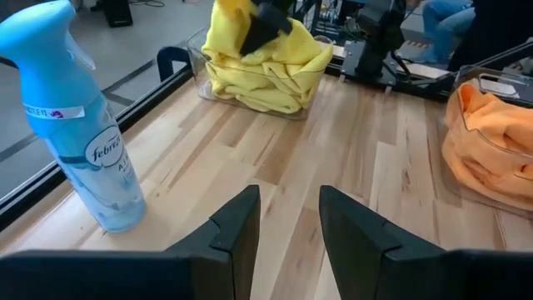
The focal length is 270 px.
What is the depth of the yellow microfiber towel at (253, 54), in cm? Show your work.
Actual size ≈ 20.8 cm
Edge pixels: (206, 39), (320, 77)
Size in the image = √((320 − 206)² + (77 − 39)²) = 120 px
Distance = focal length × actual size / size in the image = 270 × 20.8 / 120 = 46.8 cm
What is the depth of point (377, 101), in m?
0.590
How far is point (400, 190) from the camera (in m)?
0.409
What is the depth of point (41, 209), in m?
0.338
